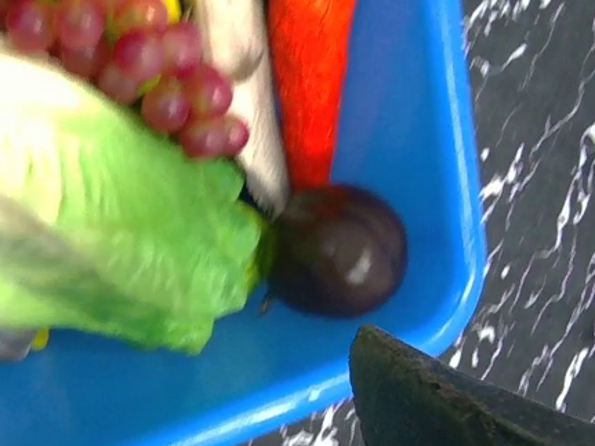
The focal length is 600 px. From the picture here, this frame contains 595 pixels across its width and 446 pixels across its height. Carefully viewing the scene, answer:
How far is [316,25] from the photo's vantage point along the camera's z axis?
26.5cm

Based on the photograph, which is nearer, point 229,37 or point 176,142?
point 176,142

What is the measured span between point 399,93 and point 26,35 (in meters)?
0.157

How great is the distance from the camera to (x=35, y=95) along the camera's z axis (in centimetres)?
16.6

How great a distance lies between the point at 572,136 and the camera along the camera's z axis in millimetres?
499

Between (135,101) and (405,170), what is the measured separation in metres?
0.127

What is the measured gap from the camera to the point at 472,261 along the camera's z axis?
278mm

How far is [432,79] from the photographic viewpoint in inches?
10.36

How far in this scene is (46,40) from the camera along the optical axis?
7.83 inches

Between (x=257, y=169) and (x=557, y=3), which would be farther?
(x=557, y=3)

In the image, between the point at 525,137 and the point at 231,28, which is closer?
the point at 231,28

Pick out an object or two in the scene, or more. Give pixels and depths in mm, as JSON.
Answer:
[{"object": "blue bin", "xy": [155, 398], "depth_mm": 232}, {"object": "food", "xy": [18, 192], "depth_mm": 162}]

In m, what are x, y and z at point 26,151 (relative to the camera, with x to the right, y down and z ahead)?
(-0.078, -0.021, 0.163)

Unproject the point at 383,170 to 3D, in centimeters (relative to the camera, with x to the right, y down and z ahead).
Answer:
(3.8, -2.4, 29.4)

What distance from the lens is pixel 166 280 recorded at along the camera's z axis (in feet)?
0.622

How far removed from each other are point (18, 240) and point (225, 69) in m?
0.124

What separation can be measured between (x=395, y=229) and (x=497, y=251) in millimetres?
224

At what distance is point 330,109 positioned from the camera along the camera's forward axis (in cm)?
29.4
